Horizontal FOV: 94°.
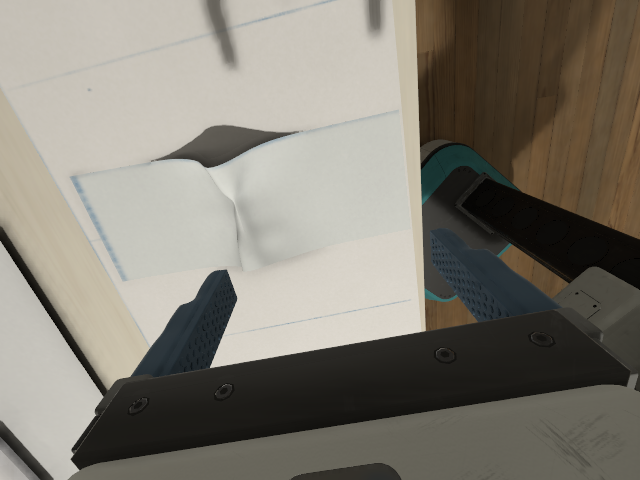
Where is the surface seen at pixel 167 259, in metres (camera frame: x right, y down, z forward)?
(-0.176, 0.023, 0.346)

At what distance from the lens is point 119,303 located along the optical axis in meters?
0.370

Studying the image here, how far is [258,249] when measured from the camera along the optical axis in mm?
319

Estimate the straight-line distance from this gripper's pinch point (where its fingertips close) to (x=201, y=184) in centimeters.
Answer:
20.0

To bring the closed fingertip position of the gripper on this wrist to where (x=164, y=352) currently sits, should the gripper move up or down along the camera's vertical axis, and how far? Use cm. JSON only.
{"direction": "down", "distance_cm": 2.6}

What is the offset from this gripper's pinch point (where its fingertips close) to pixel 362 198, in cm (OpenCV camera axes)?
(4.0, -5.9, 15.8)

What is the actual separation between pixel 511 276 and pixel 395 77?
0.235 meters

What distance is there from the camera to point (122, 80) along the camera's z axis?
0.894 ft

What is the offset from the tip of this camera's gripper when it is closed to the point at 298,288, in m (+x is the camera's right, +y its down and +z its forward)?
(-0.031, 0.045, 0.203)

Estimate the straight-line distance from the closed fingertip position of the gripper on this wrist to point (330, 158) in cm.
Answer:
17.1

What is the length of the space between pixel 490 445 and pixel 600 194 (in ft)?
5.483

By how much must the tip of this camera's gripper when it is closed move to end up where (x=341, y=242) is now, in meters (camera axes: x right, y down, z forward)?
(0.019, -0.011, 0.178)

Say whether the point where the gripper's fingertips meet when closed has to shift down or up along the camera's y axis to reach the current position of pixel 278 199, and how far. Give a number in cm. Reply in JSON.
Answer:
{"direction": "up", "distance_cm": 5.7}

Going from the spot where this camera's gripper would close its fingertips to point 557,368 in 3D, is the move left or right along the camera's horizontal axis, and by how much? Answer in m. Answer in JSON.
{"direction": "right", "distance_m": 0.041}

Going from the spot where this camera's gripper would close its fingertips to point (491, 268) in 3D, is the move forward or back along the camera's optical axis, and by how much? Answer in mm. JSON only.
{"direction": "back", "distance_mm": 50}

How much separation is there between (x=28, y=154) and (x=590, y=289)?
2.428 feet

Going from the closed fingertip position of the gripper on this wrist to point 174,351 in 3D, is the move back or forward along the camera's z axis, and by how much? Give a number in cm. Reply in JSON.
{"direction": "back", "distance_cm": 5.7}

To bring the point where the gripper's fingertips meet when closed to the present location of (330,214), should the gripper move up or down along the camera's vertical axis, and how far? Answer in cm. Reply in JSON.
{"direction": "up", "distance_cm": 4.2}

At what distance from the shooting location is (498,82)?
1.070 meters

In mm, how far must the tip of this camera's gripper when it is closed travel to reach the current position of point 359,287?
213
